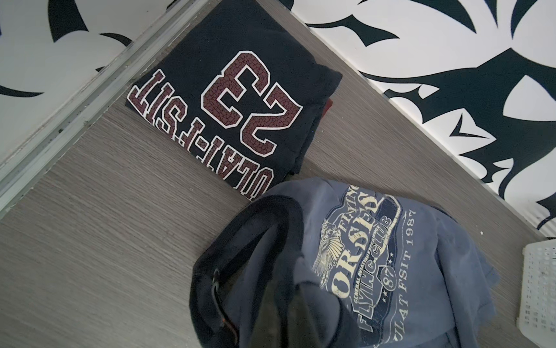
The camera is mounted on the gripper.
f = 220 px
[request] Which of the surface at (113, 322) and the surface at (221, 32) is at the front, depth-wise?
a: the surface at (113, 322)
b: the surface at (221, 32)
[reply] a
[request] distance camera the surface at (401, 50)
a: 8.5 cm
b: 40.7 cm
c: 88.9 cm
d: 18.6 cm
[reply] b
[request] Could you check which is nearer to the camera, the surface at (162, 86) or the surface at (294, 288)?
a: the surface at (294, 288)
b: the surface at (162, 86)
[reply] a
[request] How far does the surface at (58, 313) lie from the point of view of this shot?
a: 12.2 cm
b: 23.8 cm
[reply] b
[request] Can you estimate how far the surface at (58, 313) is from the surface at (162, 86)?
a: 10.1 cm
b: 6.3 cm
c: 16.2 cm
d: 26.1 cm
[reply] d
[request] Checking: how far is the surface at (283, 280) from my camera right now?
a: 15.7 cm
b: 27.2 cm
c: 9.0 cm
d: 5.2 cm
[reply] c
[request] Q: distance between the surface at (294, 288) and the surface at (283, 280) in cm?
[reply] 0.6 cm.
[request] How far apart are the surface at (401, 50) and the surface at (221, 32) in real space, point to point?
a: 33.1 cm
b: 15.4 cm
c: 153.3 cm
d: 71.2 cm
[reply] a
